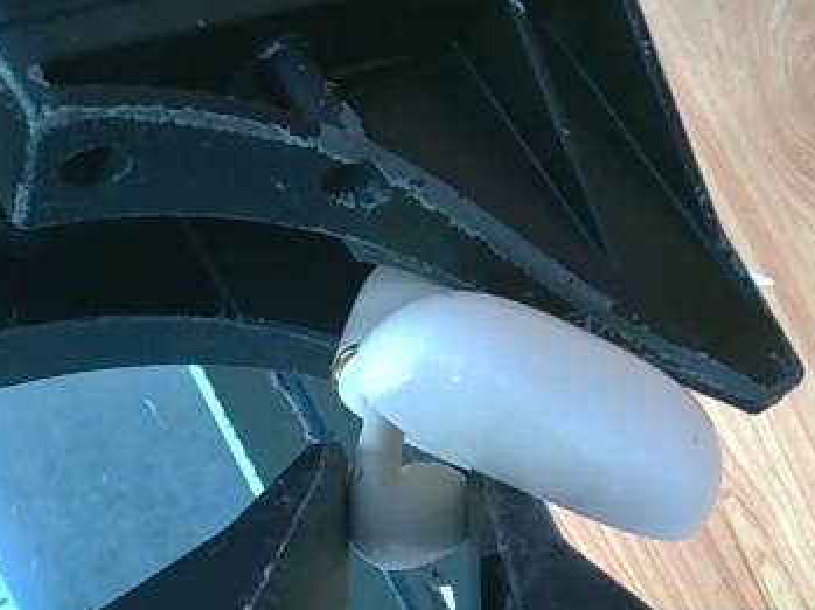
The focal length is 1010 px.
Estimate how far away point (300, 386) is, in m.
0.46
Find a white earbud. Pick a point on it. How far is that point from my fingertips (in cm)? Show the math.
Where the fingertips would meet: at (407, 471), depth ~ 14.9 cm
White earbud: at (475, 379), depth ~ 13.8 cm
Ahead = object depth - fingertip depth = 13.8 - 14.9 = -1.1 cm
Right of the fingertips ~ 1.0 cm
Down from the fingertips ~ -1.4 cm
Distance = sqrt(ahead**2 + right**2 + down**2) = sqrt((-1.1)**2 + 1.0**2 + (-1.4)**2) = 2.0 cm
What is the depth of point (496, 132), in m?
0.15
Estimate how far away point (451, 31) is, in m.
0.15
